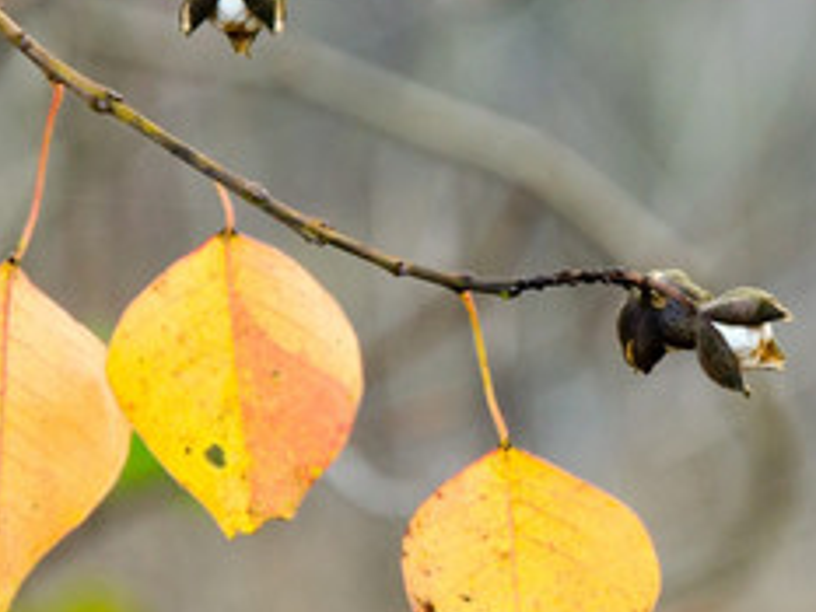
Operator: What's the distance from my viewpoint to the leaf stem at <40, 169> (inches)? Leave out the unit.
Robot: 15.7
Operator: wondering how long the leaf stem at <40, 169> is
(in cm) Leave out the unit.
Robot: 2.4
